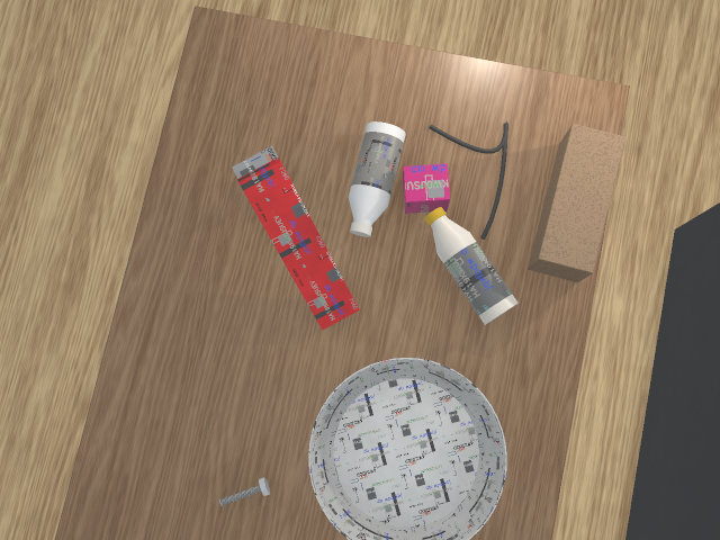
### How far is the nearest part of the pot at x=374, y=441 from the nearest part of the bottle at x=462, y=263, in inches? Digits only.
3.5

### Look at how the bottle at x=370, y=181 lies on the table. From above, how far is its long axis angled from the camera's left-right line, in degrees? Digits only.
76

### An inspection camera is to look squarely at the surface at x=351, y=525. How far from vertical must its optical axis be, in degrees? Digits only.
79

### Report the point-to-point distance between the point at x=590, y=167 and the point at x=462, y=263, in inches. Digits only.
8.3

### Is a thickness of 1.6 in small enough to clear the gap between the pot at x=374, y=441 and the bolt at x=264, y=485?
yes

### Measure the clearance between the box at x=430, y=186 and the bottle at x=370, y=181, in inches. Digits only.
0.4

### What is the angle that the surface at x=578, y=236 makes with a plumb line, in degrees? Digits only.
90

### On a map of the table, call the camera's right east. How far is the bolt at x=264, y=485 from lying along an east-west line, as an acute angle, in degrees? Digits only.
20

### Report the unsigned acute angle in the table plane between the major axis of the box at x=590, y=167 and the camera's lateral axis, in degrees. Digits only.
74

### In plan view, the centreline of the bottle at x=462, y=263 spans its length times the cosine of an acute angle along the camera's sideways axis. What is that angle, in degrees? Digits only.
57

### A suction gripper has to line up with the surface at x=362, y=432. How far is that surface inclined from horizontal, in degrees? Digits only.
0

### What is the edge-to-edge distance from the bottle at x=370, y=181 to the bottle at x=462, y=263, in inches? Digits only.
2.1

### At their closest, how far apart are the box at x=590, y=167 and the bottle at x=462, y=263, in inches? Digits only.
1.7

